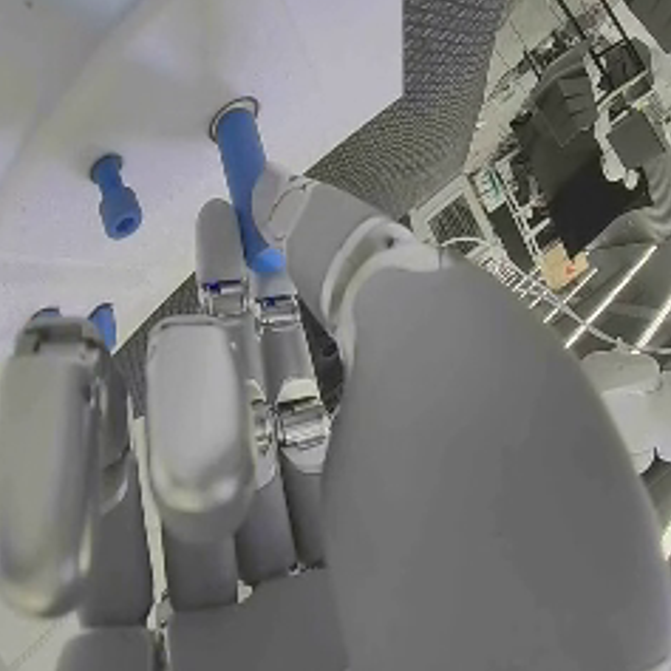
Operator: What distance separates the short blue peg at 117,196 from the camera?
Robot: ~0.109m
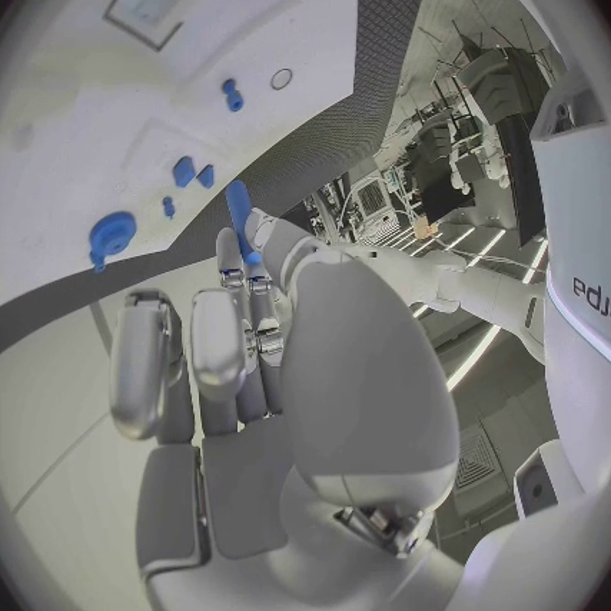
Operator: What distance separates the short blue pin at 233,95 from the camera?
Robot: ~0.106m
